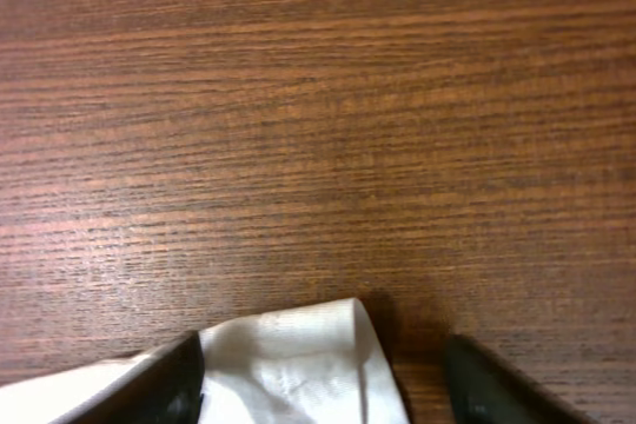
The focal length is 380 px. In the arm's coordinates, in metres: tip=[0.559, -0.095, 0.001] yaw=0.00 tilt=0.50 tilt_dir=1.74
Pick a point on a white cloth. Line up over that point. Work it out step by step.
White cloth: pixel (298, 370)
Going straight down, the gripper lands at: (334, 344)
Error right in the image: about -0.009 m
Error up in the image: about -0.008 m
Image right, in the arm's axes = (cos(yaw), sin(yaw)) = (cos(0.00), sin(0.00)) = (1.000, 0.000)
Image up, in the arm's axes = (-sin(yaw), cos(yaw)) = (0.000, 1.000)
Move = error right * image right + error up * image up = -0.009 * (1.000, 0.000) + (-0.008) * (0.000, 1.000) = (-0.009, -0.008) m
Target = tip + move = (0.559, -0.095) + (-0.009, -0.008) = (0.550, -0.103) m
Distance to move = sqrt((-0.009)^2 + (-0.008)^2) = 0.012 m
Lined up before the move (within 0.02 m)? 0.012 < 0.02, so yes
